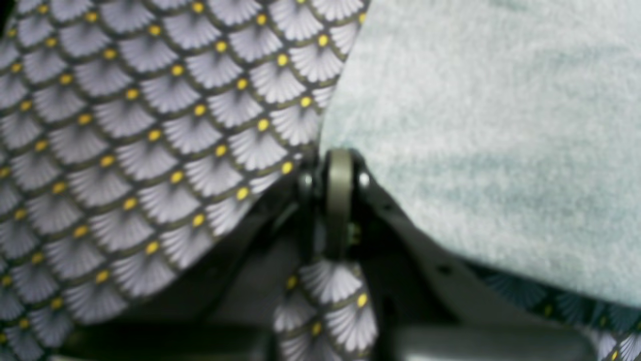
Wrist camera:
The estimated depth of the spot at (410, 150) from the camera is 15.0 centimetres.
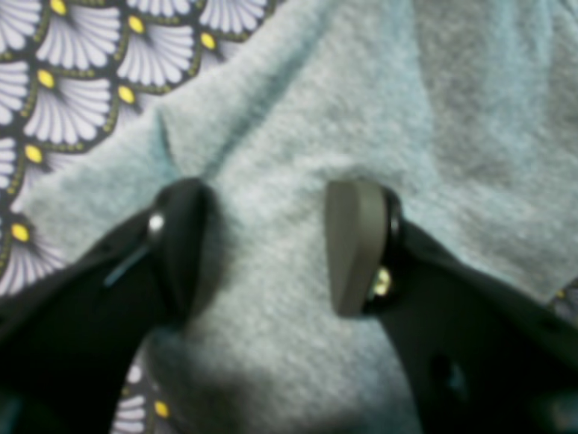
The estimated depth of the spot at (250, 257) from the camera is 11.3 centimetres.
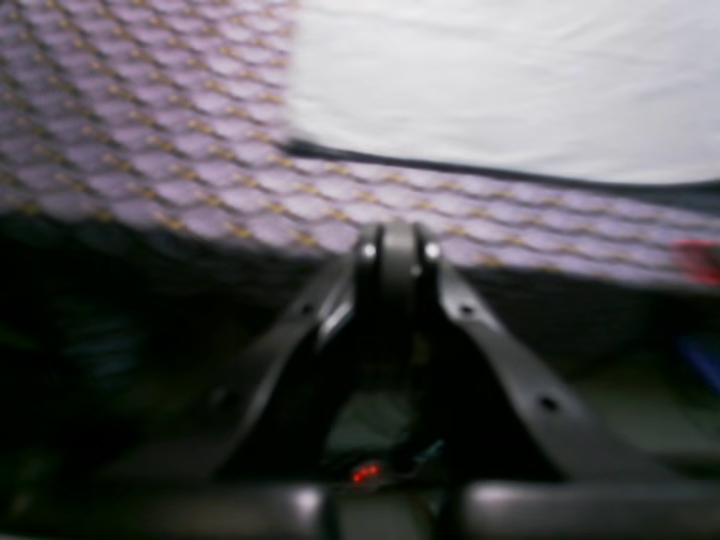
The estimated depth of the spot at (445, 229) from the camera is 25.9 centimetres.
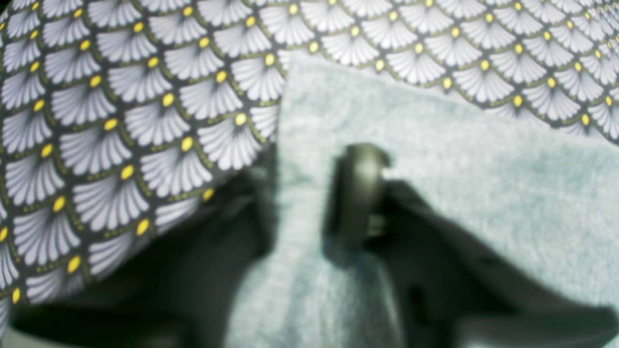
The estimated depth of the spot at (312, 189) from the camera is 10.8 centimetres.
